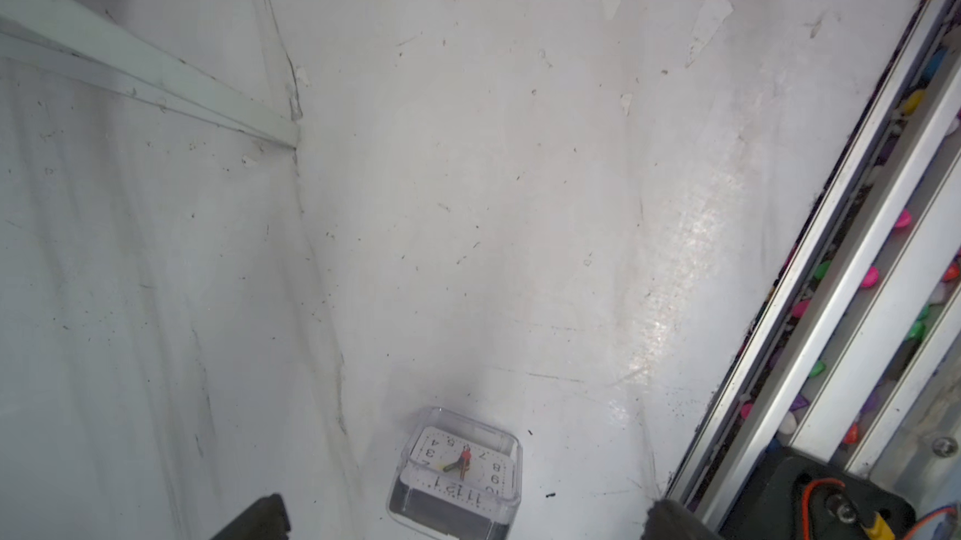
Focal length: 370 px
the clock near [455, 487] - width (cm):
5.9
